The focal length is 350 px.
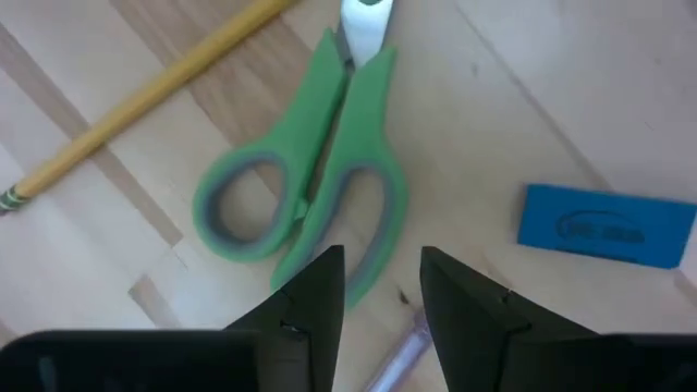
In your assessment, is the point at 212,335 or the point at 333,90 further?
the point at 333,90

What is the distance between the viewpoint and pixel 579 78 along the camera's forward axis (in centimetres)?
10.7

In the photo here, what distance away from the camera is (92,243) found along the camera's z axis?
15.8 centimetres

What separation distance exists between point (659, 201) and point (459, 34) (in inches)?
3.09

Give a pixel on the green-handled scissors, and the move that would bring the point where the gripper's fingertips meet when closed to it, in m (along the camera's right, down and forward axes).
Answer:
(307, 184), offset (-0.026, -0.023, 0.017)

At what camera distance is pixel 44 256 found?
0.17 meters

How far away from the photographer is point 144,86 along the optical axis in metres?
0.14

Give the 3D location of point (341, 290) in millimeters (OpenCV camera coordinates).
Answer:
(-2, 24, 91)

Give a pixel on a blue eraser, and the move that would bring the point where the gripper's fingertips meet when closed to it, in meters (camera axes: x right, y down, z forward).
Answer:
(607, 224), offset (0.068, -0.010, -0.001)

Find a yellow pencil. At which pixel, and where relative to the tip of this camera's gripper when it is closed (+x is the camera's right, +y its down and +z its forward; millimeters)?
(143,96), offset (-92, -58, 29)

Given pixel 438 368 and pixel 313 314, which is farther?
pixel 438 368

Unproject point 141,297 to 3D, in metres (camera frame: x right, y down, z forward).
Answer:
(-0.094, 0.045, 0.158)

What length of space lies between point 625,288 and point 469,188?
0.06m

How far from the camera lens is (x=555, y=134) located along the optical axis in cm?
11.1

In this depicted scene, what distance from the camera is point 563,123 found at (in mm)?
110

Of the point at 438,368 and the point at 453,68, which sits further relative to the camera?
the point at 438,368

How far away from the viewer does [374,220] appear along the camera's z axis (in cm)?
12.9

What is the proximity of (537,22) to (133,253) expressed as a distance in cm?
17.7

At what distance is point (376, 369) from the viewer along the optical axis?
0.14m

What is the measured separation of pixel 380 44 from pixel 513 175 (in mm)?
61
